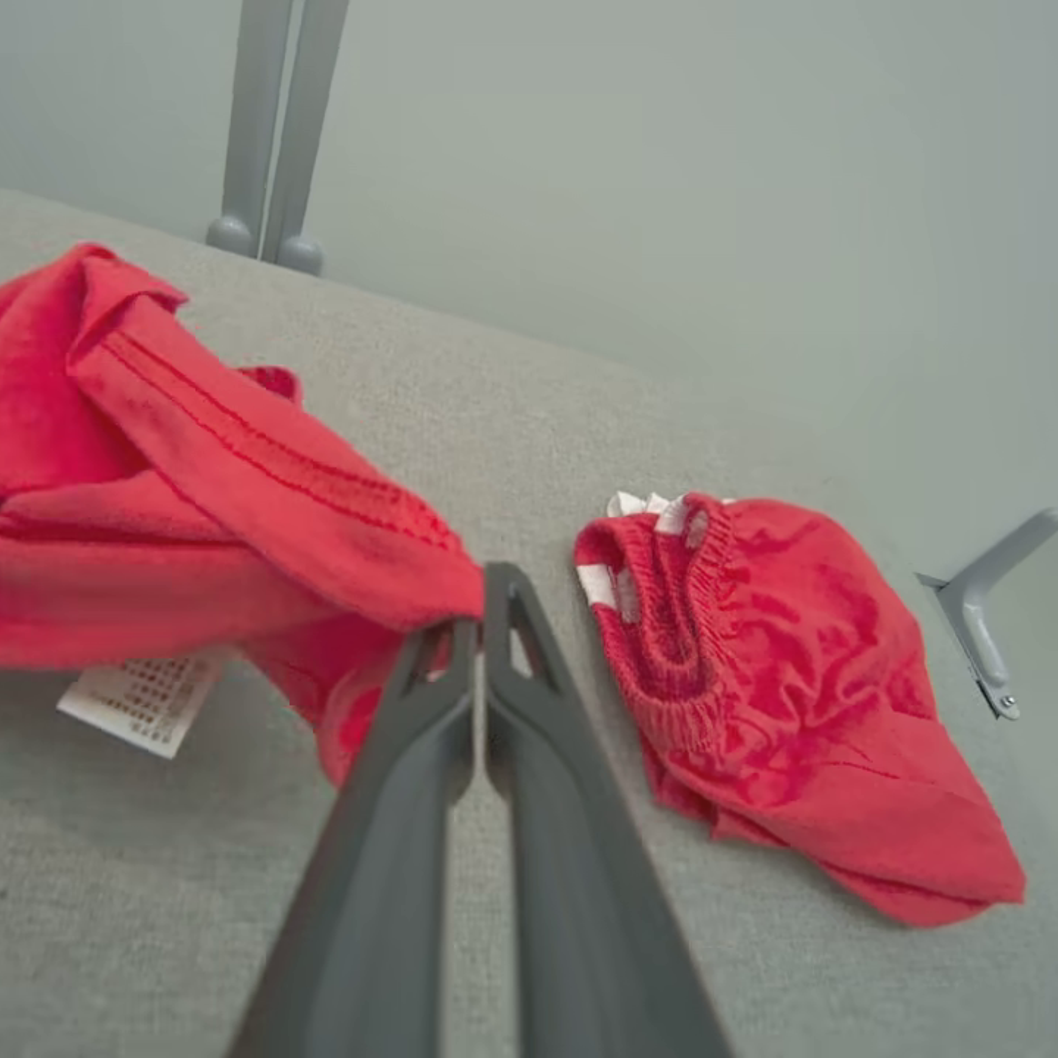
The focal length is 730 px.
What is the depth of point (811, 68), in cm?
58.6
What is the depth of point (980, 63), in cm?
57.6
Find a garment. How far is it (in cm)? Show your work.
Location: (764, 644)
Edge pixels: (693, 494), (867, 899)
Apparent span = √((867 − 693)² + (899 − 494)²) = 441 px
Physical span ≈ 16.0 cm
Depth = focal length × physical span / apparent span = 730 × 16.0 / 441 = 26.5 cm
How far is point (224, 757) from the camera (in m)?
0.215
